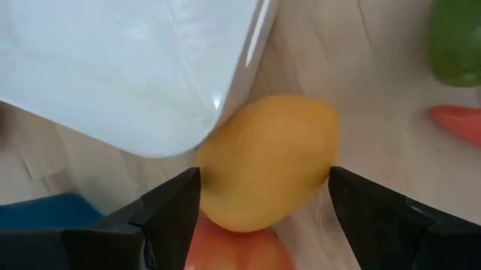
Checking: how far is the yellow-orange citrus at pixel column 267, row 162 from my camera right now?
10.5 centimeters.
How much should the hand move in the plane at right angles to the fingers to point right at the yellow-orange citrus at pixel column 267, row 162?
Right: 0.1 centimeters, then up: 0.9 centimeters.
